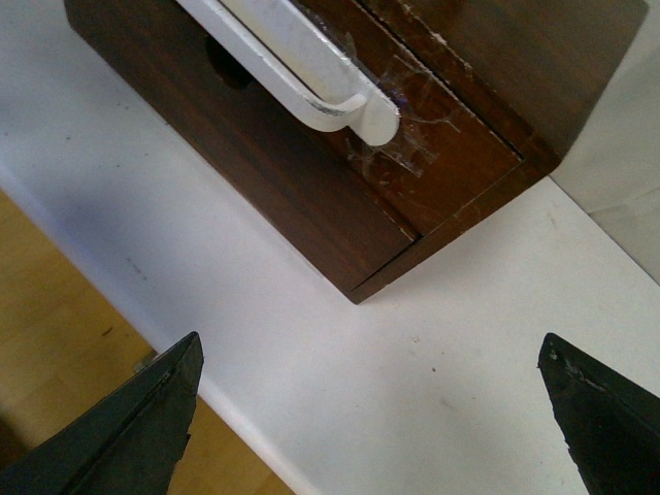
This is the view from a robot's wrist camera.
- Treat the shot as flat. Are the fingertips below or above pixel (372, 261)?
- below
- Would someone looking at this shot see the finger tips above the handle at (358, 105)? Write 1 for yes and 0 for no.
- 0
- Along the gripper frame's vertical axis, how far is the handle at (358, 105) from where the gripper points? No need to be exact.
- up 3 centimeters
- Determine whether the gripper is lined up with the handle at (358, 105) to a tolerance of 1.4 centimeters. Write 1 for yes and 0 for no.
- 0
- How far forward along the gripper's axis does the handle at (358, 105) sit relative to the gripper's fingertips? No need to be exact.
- 14 centimeters
